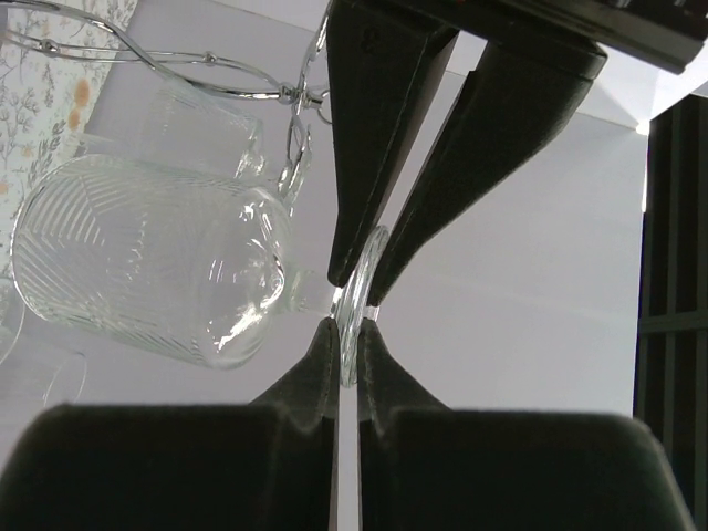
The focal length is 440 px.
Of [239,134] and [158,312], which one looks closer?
[158,312]

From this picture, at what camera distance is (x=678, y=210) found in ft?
7.004

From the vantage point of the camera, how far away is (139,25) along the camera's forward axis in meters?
0.717

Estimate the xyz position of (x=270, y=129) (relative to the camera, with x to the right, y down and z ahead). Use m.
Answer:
(-0.140, -0.234, 0.722)

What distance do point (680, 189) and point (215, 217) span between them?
2.661m

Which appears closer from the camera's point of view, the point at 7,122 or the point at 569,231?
the point at 7,122

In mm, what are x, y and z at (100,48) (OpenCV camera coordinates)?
(-354, -309, 597)

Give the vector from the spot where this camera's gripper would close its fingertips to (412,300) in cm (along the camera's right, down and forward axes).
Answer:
(9.3, 2.9, 54.5)

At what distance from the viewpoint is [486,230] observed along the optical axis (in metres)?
0.742

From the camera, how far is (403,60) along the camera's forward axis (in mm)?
94

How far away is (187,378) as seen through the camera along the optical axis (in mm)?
617

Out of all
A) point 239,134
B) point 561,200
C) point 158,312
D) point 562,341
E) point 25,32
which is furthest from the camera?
point 561,200

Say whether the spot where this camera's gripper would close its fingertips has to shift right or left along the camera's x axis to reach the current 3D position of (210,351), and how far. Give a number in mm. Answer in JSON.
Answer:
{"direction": "left", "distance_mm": 42}

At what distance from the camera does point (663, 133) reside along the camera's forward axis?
2346 mm

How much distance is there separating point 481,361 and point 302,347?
28.6cm

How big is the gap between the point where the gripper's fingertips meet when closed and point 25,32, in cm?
57.4

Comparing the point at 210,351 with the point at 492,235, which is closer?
the point at 210,351

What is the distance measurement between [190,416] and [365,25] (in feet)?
0.286

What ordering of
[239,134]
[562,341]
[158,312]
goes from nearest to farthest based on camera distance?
1. [158,312]
2. [239,134]
3. [562,341]

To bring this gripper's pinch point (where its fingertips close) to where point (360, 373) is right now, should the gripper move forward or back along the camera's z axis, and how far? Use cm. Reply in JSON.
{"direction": "back", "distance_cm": 5.4}

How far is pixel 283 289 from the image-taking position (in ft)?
0.470

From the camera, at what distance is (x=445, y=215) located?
0.111 m

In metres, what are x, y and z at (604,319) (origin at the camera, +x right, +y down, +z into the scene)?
(0.433, 0.085, 0.747)

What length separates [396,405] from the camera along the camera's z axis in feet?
0.249

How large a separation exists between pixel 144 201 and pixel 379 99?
0.260 ft

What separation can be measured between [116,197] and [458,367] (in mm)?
628

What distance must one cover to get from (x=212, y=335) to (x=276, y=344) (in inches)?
20.98
